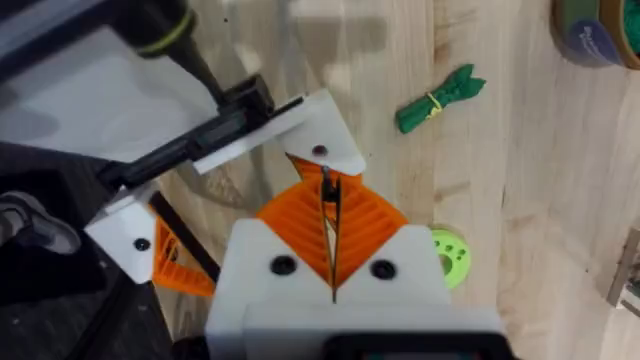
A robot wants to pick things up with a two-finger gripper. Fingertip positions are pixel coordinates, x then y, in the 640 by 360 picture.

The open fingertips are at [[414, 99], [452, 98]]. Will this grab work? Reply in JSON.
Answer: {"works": false, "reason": "too_narrow"}

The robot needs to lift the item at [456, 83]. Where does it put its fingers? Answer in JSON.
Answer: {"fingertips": [[426, 82], [440, 115]]}

